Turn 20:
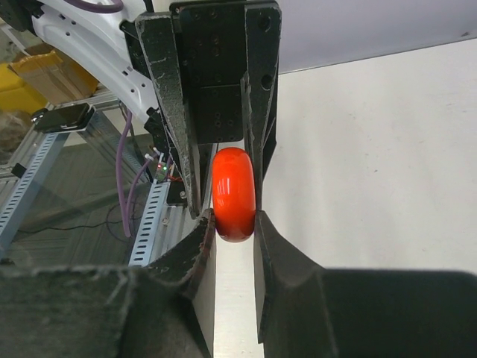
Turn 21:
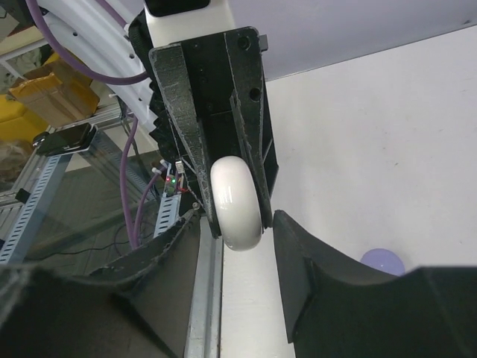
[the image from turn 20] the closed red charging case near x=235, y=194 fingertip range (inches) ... 1
